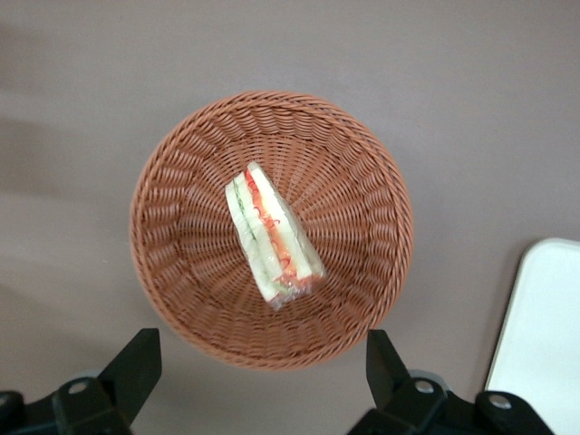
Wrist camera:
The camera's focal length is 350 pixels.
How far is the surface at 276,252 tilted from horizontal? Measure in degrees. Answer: 44
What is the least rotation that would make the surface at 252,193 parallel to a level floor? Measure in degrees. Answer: 43
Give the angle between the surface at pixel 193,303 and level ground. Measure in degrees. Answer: 58
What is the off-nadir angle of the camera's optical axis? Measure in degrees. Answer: 7
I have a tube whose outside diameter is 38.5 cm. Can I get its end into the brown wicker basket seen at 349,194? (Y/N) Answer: N
